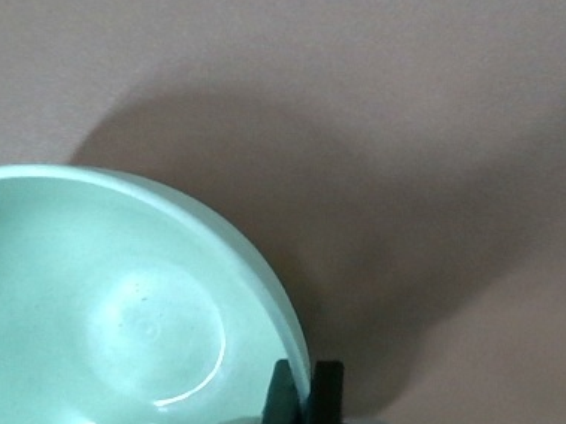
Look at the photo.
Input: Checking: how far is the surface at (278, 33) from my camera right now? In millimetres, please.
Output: It's 171mm away.
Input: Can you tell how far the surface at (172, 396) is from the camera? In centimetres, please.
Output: 20.6cm.
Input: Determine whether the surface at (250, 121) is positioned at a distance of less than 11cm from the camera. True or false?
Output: False
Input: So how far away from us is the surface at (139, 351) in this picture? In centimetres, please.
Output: That's 20.3cm.
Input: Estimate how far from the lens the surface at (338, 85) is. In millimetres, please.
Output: It's roughly 172mm from the lens.
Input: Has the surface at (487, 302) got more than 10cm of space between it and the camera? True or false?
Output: True
